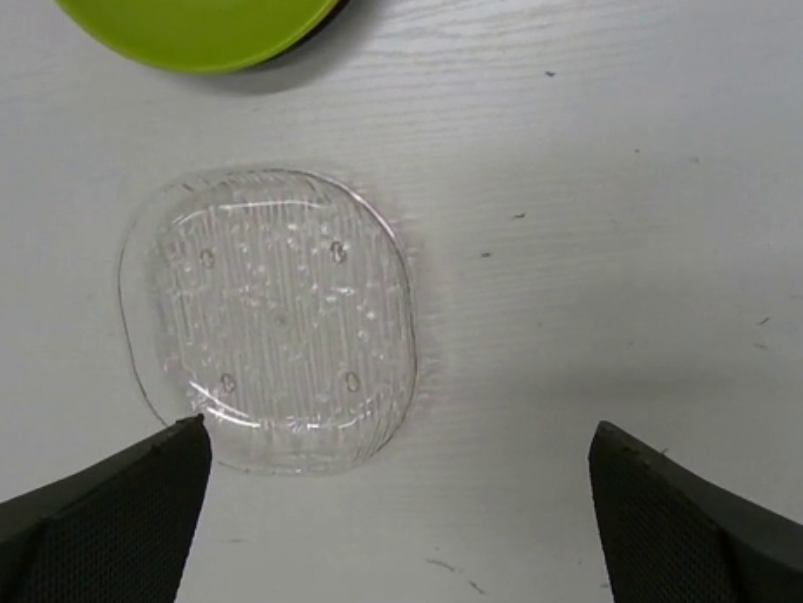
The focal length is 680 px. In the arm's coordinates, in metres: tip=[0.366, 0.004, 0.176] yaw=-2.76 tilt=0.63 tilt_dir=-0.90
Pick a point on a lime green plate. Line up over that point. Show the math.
Lime green plate: at (204, 2)
Where the gripper would land: (488, 293)
Error right in the picture ≈ -0.120 m
Error up in the picture ≈ 0.120 m
Picture right, in the arm's axes = (cos(yaw), sin(yaw)) = (cos(-2.76), sin(-2.76)) = (-0.928, -0.372)
Picture up, in the arm's axes = (-sin(yaw), cos(yaw)) = (0.372, -0.928)
Move = error right × picture right + error up × picture up = -0.120 × (-0.928, -0.372) + 0.120 × (0.372, -0.928) = (0.156, -0.067) m
Target = tip + move = (0.366, 0.004) + (0.156, -0.067) = (0.522, -0.063) m
Distance to move = √(0.156² + (-0.067)²) = 0.170 m
Lined up before moving (within 0.02 m)? 0.170 ≥ 0.02, so no
